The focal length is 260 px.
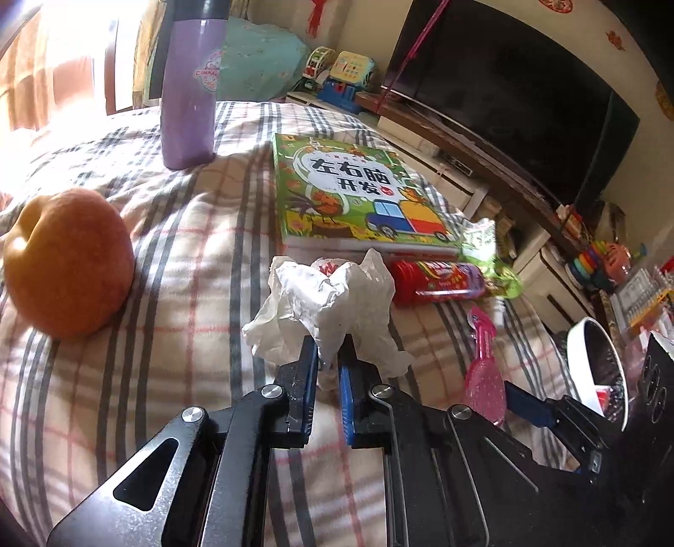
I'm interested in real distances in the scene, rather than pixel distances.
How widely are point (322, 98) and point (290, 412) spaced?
5.051 feet

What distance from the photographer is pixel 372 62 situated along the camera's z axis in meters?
1.01

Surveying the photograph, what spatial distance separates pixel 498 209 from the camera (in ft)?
3.02

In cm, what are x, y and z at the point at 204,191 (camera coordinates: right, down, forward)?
(-10.3, -7.3, 19.8)

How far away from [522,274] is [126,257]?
131.0cm

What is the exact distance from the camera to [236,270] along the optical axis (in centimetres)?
16.3

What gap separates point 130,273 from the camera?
12.9cm

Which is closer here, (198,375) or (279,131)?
(198,375)

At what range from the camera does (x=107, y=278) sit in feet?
0.34

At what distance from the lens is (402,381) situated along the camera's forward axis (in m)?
0.15

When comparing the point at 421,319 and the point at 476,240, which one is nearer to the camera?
the point at 421,319

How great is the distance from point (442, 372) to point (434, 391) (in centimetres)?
1.7

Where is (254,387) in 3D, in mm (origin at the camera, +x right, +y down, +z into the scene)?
(-36, 58, 123)

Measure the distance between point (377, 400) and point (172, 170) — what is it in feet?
0.88

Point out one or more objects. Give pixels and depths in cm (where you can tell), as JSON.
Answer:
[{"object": "orange fruit", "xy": [68, 265]}, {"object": "checked bed cover", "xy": [177, 261], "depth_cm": 15.3}, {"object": "TV stand", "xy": [464, 139], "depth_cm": 90.3}, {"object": "purple bottle", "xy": [190, 84], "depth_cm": 16.3}, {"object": "white bin", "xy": [598, 362]}, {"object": "crumpled white tissue", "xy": [333, 303], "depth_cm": 10.2}]

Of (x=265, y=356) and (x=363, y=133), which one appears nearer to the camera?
(x=265, y=356)

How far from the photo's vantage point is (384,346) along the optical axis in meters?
0.13

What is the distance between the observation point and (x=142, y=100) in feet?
4.00
